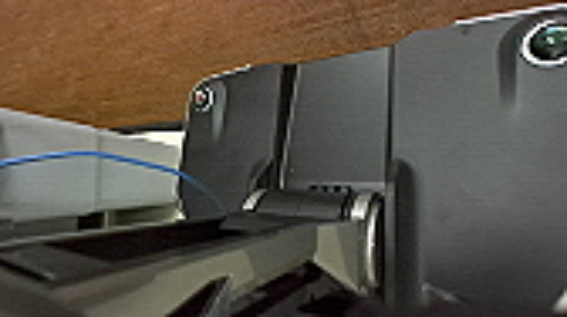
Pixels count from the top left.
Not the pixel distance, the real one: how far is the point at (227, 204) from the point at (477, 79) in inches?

The distance is about 16.8 in.

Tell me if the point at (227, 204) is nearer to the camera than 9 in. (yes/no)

No

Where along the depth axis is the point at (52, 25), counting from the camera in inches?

51.8 in from the camera.

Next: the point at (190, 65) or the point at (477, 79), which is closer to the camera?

It looks like the point at (477, 79) is nearer.

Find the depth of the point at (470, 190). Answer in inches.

That's 14.8 in.

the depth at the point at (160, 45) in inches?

40.7 in, roughly.

